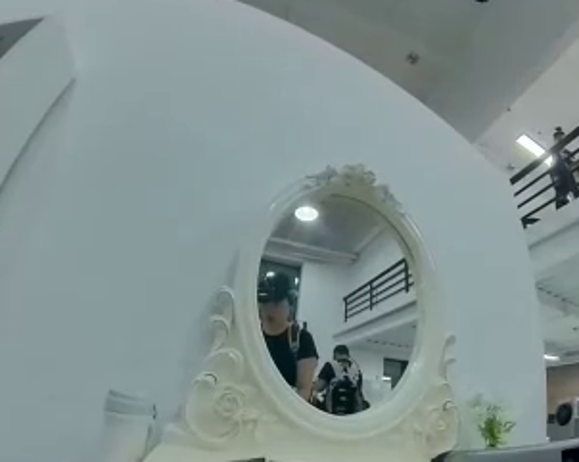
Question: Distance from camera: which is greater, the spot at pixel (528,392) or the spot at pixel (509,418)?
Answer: spot at pixel (528,392)

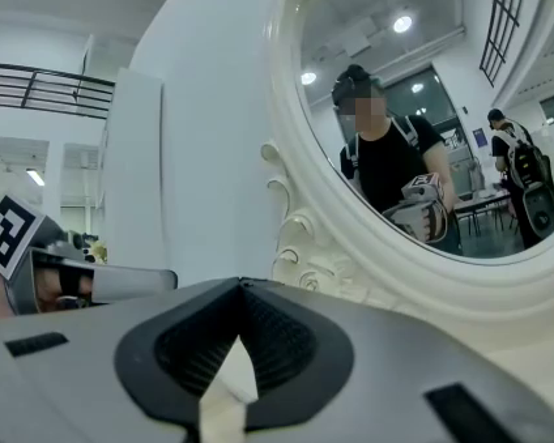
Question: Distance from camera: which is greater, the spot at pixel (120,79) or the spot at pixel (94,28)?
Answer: spot at pixel (94,28)

